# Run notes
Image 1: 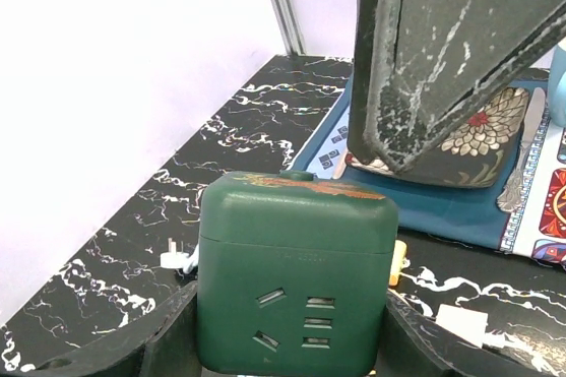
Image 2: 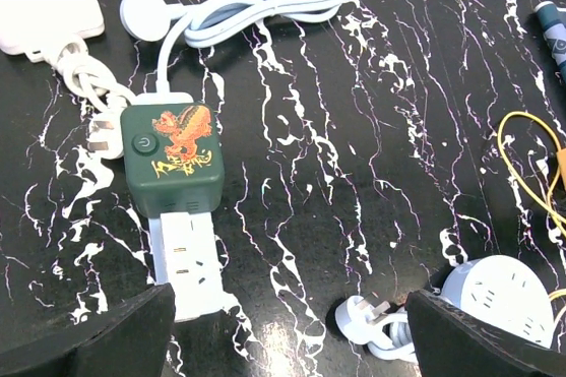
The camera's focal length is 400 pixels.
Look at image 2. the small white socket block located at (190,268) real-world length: 6.2cm
